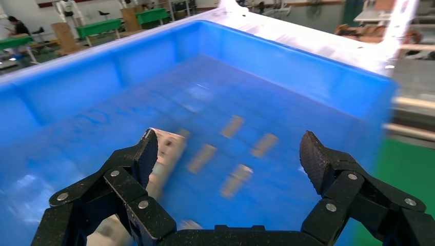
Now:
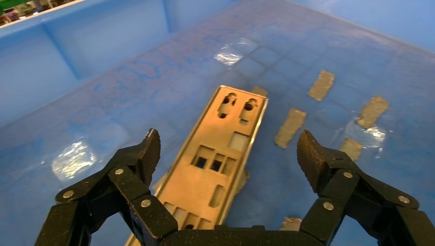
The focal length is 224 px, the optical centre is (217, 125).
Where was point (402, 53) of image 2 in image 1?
[295, 100]
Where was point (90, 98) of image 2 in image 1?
[48, 141]
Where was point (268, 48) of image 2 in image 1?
[197, 99]
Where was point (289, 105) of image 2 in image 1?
[204, 142]
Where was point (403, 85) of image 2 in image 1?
[290, 125]
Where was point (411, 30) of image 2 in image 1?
[301, 84]
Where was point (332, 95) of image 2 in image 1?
[238, 133]
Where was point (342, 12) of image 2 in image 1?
[258, 70]
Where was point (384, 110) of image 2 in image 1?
[273, 143]
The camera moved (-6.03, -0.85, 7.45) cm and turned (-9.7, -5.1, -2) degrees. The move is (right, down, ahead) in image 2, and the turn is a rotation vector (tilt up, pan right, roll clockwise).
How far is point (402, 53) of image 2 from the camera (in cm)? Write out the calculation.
In image 1: (295, 100)
Lens distortion: small
With the camera's turn undone = (295, 100) rotated by (9.7, 5.1, 2) degrees = (323, 62)
Parallax in x = 323 − 402 = -79 px
Pixels from centre = 323 − 217 = 106 px
Depth = (focal length × move right − pixels from centre × move ahead) / parallax = (224 × (-6.03) − 106 × 7.45) / (-79) = (-1350.72 − 789.7) / (-79) = -2140.42 / (-79) = 27.1 cm
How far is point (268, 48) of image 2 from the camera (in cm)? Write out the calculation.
In image 1: (197, 99)
Lens distortion: small
With the camera's turn undone = (197, 99) rotated by (9.7, 5.1, 2) degrees = (218, 59)
Parallax in x = 218 − 268 = -50 px
Pixels from centre = 218 − 217 = 1 px
Depth = (focal length × move right − pixels from centre × move ahead) / parallax = (224 × (-6.03) − 1 × 7.45) / (-50) = (-1350.72 − 7.45) / (-50) = -1358.17 / (-50) = 27.2 cm
